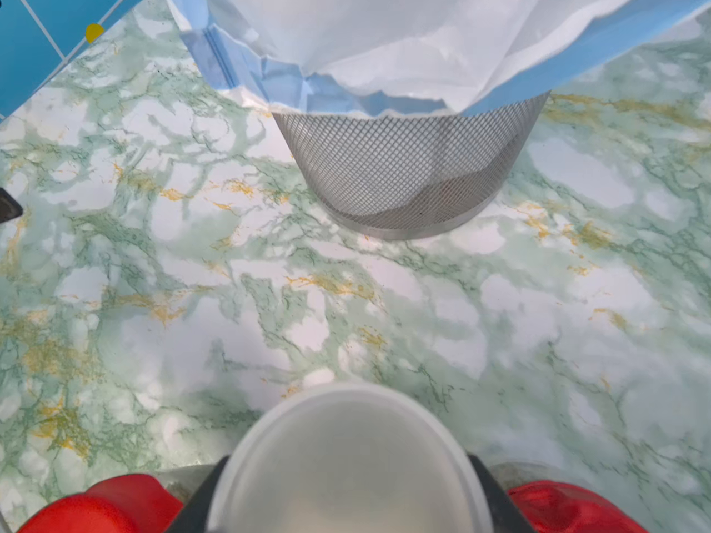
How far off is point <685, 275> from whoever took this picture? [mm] 275 millimeters
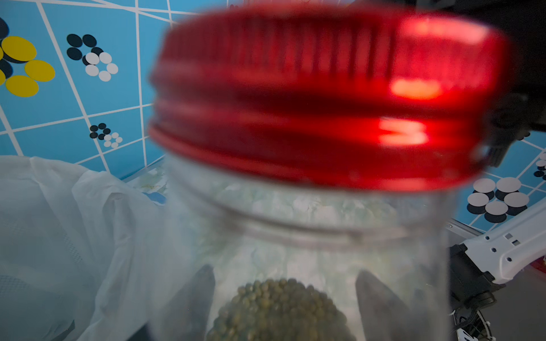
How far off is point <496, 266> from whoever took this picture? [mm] 308 millimeters
